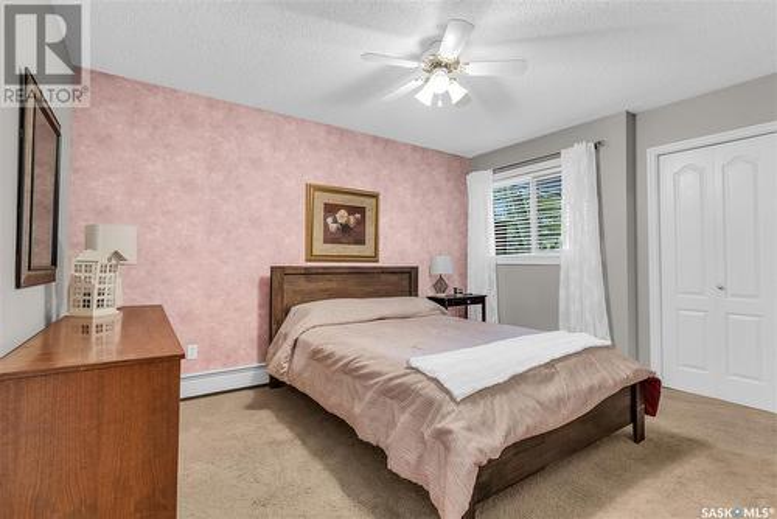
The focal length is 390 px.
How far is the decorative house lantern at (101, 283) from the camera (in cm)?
196.1
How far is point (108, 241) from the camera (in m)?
2.320
